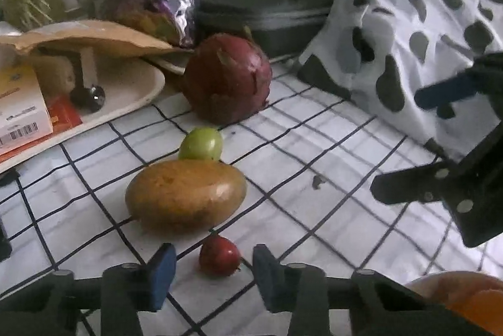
If the photo were rotated 90 degrees clockwise, which would be further right: the brown mango or the small red fruit at (219, 260)? Answer in JSON.
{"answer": "the brown mango"}
Which would you need a smaller bag to carry, the small red fruit at (219, 260) or the dark red dragon fruit at (227, 83)? Answer in JSON.
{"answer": "the small red fruit"}
If you index the photo as a matrix with rows counted from the top, does the small red fruit at (219, 260) sit in an earlier row than the green fruit at (201, 144)? Answer in JSON.
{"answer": "no"}
If a report wrongly lists one of the small red fruit at (219, 260) or the brown mango as the smaller, which one does it list? Answer in JSON.
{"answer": "the brown mango"}
